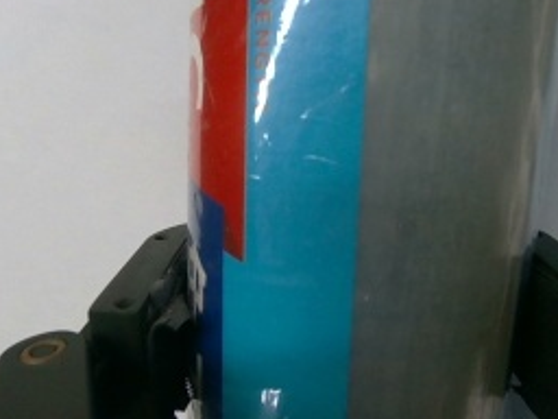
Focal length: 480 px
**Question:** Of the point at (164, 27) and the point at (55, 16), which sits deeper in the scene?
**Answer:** point at (55, 16)

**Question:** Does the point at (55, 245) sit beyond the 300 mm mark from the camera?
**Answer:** No

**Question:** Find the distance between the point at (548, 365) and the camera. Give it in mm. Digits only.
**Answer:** 74

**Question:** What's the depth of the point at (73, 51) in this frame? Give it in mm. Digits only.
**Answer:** 208

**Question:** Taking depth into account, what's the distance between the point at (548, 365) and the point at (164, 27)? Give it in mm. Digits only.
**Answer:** 168

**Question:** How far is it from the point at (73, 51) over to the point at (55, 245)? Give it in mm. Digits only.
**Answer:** 85

